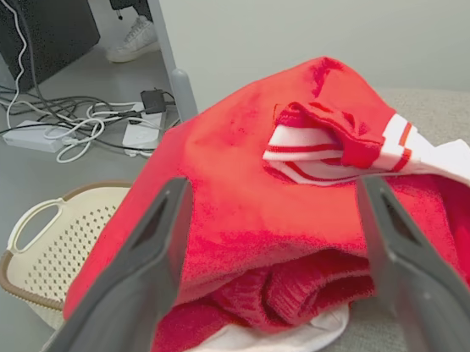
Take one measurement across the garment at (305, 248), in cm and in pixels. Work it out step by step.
True span: about 14.5 cm
Opposite edges: (250, 84), (336, 337)
Span in the image = sqrt((336 - 250)^2 + (337 - 84)^2) = 267 px
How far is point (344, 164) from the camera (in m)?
0.19
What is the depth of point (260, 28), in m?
0.73
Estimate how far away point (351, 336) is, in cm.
20.2
